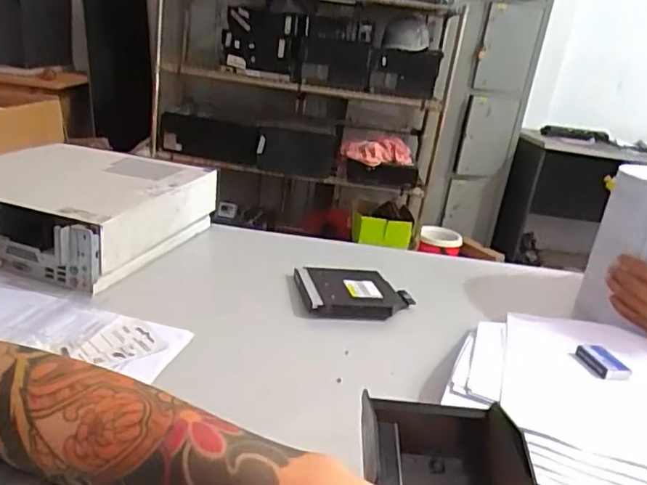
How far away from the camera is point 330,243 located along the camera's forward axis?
1.06m

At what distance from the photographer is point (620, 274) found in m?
0.83

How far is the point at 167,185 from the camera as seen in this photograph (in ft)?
2.97

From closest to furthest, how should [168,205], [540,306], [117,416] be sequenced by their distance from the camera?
[117,416] < [168,205] < [540,306]

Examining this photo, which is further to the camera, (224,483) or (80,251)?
(80,251)

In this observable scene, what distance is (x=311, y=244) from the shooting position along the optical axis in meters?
1.06

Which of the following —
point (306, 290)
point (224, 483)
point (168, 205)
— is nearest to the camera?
point (224, 483)

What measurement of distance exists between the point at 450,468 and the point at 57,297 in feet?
1.80

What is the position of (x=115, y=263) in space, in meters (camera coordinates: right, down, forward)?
(-0.283, 0.029, 0.754)

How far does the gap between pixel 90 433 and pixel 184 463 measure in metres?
0.06

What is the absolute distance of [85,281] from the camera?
729mm

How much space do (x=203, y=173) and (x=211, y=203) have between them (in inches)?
2.13

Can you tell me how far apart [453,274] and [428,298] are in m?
0.09

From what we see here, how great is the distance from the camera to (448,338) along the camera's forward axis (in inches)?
32.29

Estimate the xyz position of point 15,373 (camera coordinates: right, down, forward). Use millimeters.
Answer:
(-175, 75, 311)

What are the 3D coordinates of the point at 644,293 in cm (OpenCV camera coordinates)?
(43.5, 7.0, 80.0)

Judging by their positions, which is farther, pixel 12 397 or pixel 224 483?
pixel 12 397

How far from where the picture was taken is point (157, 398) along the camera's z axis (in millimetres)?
310

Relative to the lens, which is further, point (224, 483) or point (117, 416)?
point (117, 416)

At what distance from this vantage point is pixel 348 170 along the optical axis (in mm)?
2929

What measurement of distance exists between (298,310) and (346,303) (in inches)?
2.56

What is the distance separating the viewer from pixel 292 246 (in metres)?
1.04

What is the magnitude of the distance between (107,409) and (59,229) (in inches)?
18.86
